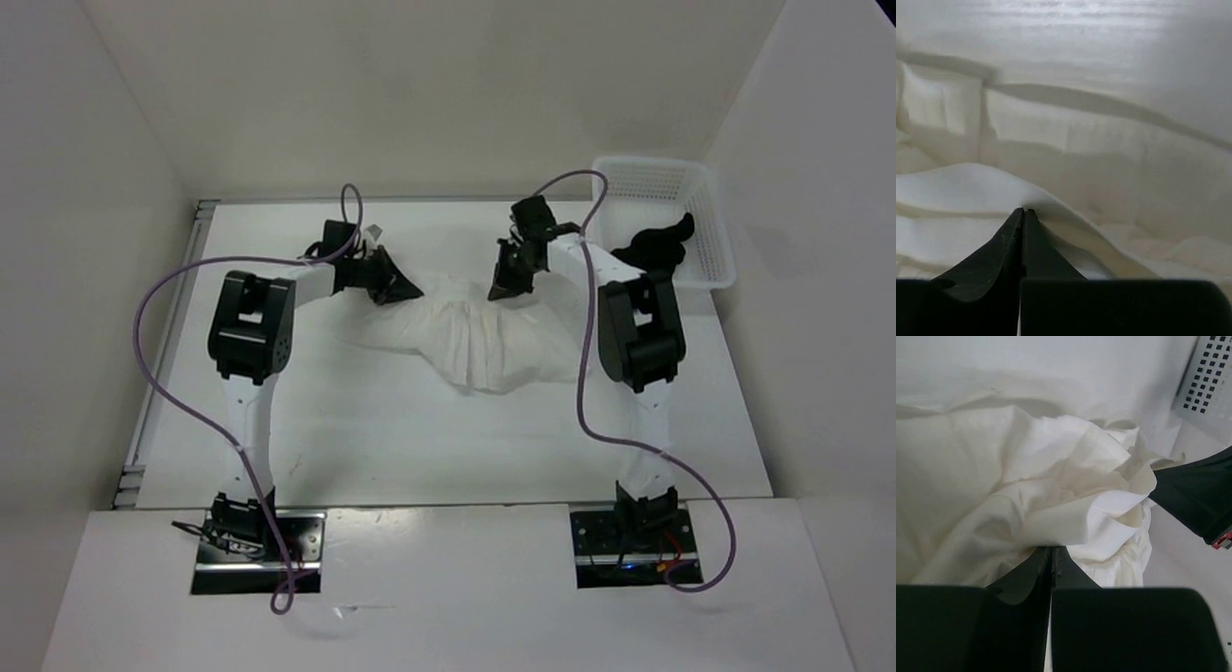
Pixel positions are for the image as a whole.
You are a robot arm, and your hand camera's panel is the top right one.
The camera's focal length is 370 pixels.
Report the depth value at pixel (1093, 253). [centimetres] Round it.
Roughly 15 centimetres.
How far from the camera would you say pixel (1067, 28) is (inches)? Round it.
5 inches.
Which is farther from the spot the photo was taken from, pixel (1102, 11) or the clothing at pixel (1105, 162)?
Farther: the clothing at pixel (1105, 162)
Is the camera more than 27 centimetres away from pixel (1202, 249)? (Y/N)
N.
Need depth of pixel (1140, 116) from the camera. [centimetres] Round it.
The camera is 14 centimetres from pixel (1140, 116).
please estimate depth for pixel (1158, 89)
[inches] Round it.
Its depth is about 5 inches.
